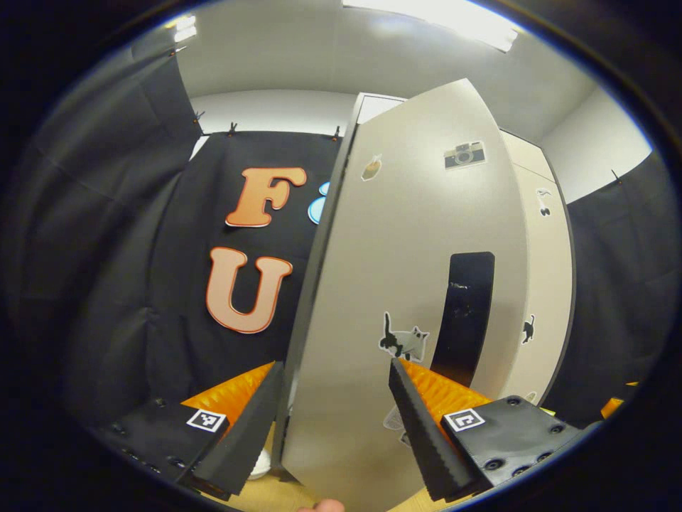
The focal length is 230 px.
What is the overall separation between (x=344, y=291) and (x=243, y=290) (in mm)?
555

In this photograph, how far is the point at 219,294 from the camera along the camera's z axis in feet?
2.292

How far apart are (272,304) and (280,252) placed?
199mm

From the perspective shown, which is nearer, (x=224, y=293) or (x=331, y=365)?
(x=331, y=365)

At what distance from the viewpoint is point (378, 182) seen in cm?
30.1

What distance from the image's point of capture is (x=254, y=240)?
0.762 metres

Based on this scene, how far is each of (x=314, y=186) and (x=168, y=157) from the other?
0.640 metres

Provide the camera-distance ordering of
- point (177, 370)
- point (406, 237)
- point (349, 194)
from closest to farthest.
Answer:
point (406, 237) < point (349, 194) < point (177, 370)

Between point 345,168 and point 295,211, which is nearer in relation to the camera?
point 345,168

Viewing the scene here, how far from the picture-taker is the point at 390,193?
0.280 meters

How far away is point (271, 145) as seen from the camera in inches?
37.06

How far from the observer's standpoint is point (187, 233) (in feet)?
2.360

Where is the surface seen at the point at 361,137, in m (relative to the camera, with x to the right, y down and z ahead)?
(0.040, -0.251, 0.371)

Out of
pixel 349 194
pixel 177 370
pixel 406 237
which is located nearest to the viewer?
pixel 406 237

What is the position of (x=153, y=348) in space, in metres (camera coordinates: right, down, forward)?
(-0.710, 0.396, 0.572)

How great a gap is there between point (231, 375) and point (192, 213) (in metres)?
0.722

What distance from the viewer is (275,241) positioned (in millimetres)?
769

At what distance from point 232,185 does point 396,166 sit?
2.560ft

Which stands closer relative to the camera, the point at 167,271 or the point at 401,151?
the point at 401,151

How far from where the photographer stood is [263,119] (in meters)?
1.080

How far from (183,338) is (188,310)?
0.447 feet

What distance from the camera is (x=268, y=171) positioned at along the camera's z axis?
34.30 inches

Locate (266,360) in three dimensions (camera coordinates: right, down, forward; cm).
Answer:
(-25.7, 41.3, 68.3)
